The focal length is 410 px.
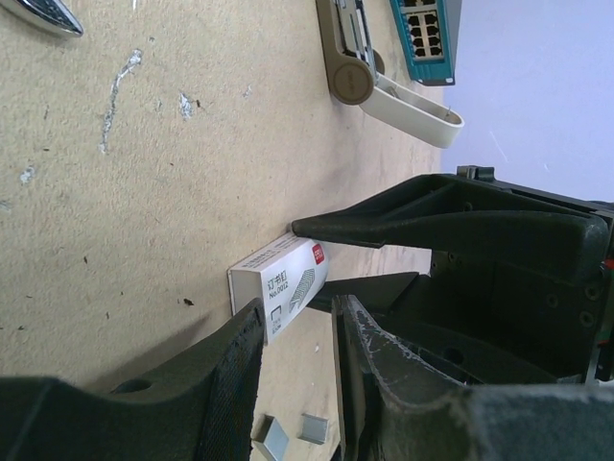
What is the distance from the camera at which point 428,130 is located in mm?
224

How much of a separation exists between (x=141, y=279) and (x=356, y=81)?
0.159 meters

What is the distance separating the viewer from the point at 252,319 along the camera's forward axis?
0.124 metres

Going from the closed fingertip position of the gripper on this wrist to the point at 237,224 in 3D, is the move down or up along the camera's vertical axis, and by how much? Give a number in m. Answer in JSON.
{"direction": "up", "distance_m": 0.029}

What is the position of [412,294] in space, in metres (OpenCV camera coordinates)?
(0.051, 0.031, 0.198)

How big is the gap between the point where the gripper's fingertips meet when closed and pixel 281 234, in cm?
5.3

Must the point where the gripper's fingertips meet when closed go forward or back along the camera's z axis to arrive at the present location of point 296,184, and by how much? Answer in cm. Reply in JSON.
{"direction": "forward", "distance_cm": 5.8}

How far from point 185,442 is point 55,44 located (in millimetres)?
87

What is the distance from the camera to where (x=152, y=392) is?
0.070 metres

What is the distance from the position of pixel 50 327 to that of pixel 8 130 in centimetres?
4.3

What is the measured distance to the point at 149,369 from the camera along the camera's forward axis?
0.406ft

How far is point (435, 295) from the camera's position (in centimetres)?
19.8

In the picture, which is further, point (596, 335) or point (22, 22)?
point (596, 335)

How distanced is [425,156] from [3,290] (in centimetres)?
52.8

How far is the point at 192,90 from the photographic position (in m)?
0.133

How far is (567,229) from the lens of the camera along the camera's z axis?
12.7 centimetres

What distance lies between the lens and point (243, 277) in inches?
6.17

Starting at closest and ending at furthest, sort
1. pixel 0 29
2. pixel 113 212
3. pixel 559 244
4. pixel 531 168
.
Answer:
pixel 0 29 → pixel 113 212 → pixel 559 244 → pixel 531 168

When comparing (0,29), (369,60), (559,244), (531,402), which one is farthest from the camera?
(369,60)

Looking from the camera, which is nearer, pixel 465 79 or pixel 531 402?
pixel 531 402

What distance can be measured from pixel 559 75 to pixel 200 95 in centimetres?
66.1

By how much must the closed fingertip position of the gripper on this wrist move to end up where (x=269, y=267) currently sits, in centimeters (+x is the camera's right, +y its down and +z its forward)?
(-1.4, -1.2, 1.0)

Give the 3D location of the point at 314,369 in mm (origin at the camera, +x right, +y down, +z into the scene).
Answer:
(4, 82, 244)

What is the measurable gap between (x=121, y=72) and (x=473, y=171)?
16.3cm

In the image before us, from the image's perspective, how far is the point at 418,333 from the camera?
17.5 centimetres

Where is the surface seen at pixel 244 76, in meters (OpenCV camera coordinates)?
(-0.024, -0.058, 0.158)
